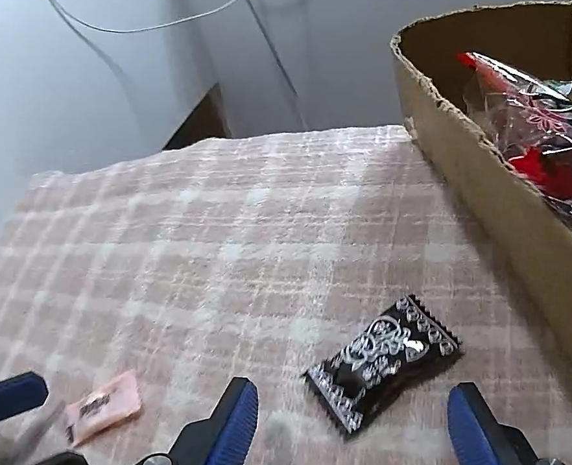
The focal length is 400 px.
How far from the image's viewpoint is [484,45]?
0.585ft

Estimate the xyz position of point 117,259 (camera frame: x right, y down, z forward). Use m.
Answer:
(-0.099, 0.013, 0.220)

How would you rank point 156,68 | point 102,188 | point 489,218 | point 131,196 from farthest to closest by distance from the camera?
point 156,68
point 102,188
point 131,196
point 489,218

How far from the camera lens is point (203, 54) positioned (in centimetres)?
64.6

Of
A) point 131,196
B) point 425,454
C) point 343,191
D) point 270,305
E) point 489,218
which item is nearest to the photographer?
point 425,454

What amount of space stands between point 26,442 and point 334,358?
0.17 metres

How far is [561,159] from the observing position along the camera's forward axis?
0.340 ft

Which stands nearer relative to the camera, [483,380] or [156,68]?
[483,380]

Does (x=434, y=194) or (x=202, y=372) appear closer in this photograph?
(x=202, y=372)

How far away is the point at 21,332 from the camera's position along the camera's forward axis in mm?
213

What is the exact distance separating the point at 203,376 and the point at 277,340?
34 mm

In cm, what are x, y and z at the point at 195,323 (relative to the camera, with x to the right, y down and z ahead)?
(-4.0, 3.9, 16.9)

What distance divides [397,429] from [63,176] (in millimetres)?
347

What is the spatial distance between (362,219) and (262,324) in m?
0.06

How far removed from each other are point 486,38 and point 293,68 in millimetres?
491

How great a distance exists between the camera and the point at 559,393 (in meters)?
0.10

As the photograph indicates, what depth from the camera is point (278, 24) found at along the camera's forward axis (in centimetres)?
57.5

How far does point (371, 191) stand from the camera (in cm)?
18.8

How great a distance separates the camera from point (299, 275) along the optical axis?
168 millimetres

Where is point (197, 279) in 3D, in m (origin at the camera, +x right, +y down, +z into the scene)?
(-0.042, 0.021, 0.186)

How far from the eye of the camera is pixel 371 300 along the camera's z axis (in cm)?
14.8

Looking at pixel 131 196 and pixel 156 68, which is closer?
pixel 131 196

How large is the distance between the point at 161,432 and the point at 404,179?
0.16 m
